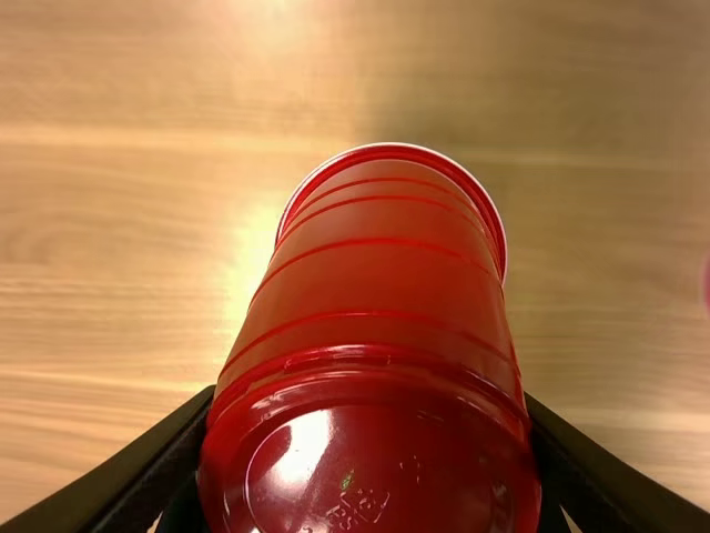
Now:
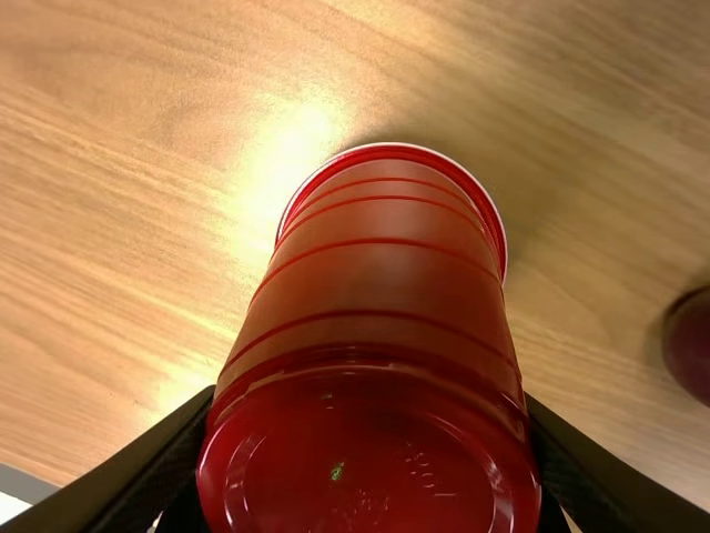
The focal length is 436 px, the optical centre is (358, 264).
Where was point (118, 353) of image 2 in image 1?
[32, 429]
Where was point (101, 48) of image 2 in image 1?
out of view
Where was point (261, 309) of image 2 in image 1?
on the gripper
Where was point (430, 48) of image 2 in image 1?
[131, 145]
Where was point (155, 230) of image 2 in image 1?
[25, 322]
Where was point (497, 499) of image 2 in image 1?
on the gripper
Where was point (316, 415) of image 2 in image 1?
moved
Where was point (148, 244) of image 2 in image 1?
[23, 334]
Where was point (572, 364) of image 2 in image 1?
hidden
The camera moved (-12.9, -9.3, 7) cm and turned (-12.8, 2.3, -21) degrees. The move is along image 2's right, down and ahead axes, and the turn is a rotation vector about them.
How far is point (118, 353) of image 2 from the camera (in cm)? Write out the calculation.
Match in image 1: (32, 429)
Lens distortion: small
Corrected for the turn = (32, 429) rotated by (12.8, -2.3, 21) degrees = (-7, 202)
Parallax in y = 202 - 353 = -151 px
Pixels from centre = 202 - 264 = -62 px
Depth = (focal length * move down - pixels from centre * move ahead) / parallax = (436 * (-9.3) - (-62) * 7) / (-151) = (-4054.8 - (-434)) / (-151) = -3620.8 / (-151) = 24.0 cm
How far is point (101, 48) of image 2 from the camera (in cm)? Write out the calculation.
Match in image 1: out of view, so can't triangulate
Depth: about 17.4 cm
